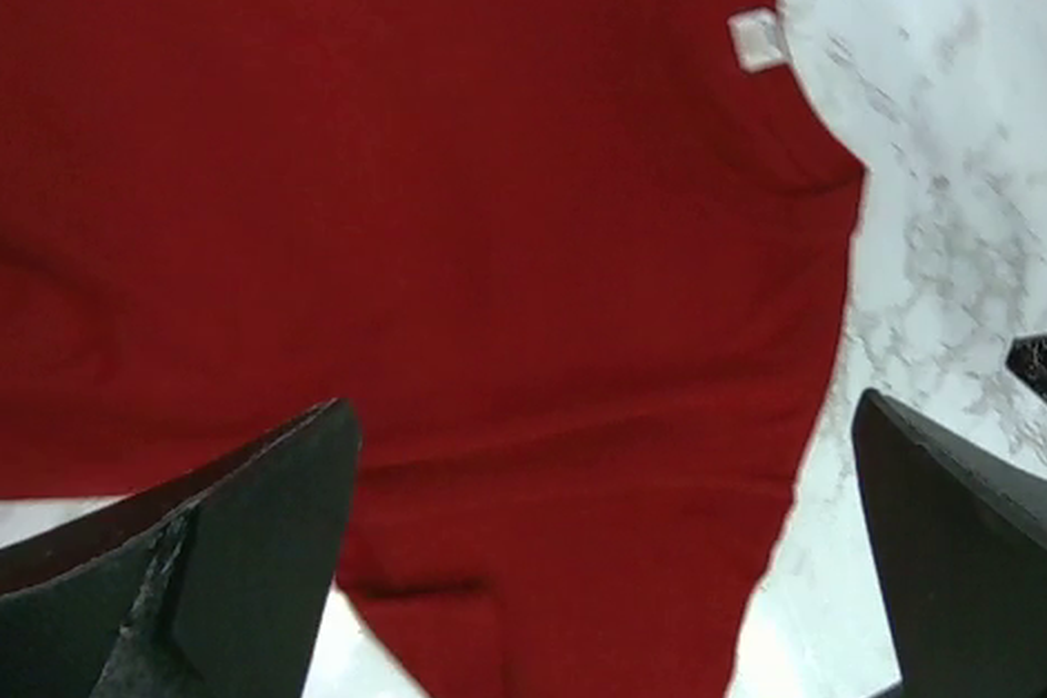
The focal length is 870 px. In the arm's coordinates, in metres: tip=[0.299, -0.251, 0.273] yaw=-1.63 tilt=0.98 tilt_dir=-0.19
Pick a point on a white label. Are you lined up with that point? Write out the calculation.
White label: at (759, 36)
Spot straight below the gripper: (500, 402)
Error right in the picture: about 0.127 m
Error up in the picture: about 0.182 m
Picture right, in the arm's axes = (cos(yaw), sin(yaw)) = (cos(-1.63), sin(-1.63)) = (-0.059, -0.998)
Picture up, in the arm's axes = (-sin(yaw), cos(yaw)) = (0.998, -0.059)
Move = error right * picture right + error up * picture up = 0.127 * (-0.059, -0.998) + 0.182 * (0.998, -0.059) = (0.174, -0.137) m
New position = tip + move = (0.299, -0.251) + (0.174, -0.137) = (0.473, -0.388) m
Length of the move = sqrt(0.174^2 + (-0.137)^2) = 0.221 m
Lined up (within 0.02 m)? 0.221 >= 0.02, so no
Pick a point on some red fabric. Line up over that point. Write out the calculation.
Red fabric: at (310, 87)
Spot straight below the gripper: (500, 402)
Error right in the picture: about -0.088 m
Error up in the picture: about 0.143 m
Picture right, in the arm's axes = (cos(yaw), sin(yaw)) = (cos(-1.63), sin(-1.63)) = (-0.059, -0.998)
Picture up, in the arm's axes = (-sin(yaw), cos(yaw)) = (0.998, -0.059)
Move = error right * picture right + error up * picture up = -0.088 * (-0.059, -0.998) + 0.143 * (0.998, -0.059) = (0.148, 0.079) m
New position = tip + move = (0.299, -0.251) + (0.148, 0.079) = (0.447, -0.172) m
Length of the move = sqrt(0.148^2 + 0.079^2) = 0.168 m
Already lined up (within 0.02 m)? 0.168 >= 0.02, so no
